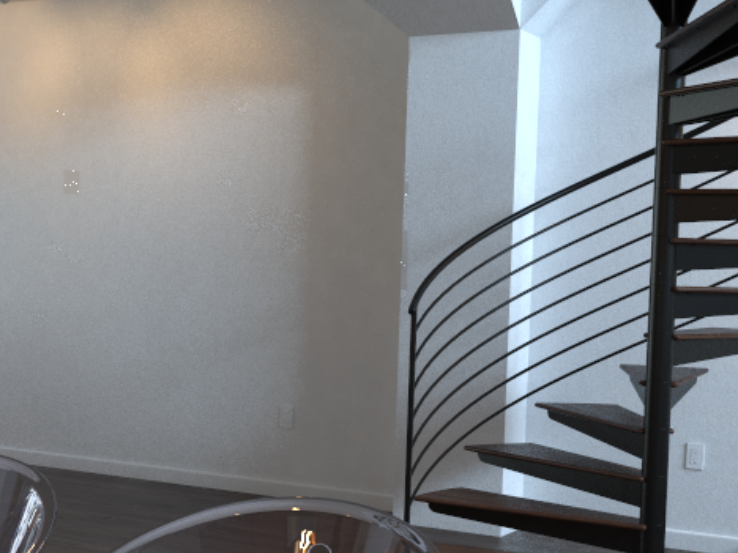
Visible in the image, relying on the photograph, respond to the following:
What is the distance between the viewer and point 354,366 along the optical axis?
25.7 ft

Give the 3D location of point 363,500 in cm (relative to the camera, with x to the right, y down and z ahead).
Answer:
(-3, 125, 777)

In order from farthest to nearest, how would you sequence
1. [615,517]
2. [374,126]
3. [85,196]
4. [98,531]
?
[85,196] → [374,126] → [98,531] → [615,517]

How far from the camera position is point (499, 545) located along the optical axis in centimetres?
687

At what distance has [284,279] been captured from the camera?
26.3ft

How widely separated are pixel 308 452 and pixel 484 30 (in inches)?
100

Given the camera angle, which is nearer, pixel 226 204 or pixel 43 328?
pixel 226 204

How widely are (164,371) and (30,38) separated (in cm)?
235

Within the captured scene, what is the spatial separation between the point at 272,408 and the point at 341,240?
107cm

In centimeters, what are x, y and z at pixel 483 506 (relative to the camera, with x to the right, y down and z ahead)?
(47, 96, 584)

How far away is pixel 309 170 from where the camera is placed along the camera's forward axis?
26.1 feet

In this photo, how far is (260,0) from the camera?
319 inches

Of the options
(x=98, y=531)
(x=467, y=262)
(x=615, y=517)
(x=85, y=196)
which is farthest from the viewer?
(x=85, y=196)

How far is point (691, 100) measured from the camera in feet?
17.7

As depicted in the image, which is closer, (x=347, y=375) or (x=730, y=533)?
(x=730, y=533)

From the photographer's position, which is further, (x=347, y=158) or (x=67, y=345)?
(x=67, y=345)

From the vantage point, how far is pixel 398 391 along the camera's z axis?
7.37 meters

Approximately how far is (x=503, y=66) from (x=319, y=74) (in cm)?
125

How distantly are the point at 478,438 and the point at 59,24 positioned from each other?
385cm

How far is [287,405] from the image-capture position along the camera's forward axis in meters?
8.01

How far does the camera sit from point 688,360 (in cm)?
567

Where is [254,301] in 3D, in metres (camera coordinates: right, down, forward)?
(-0.67, 0.15, 8.11)

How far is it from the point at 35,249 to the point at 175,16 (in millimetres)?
1762
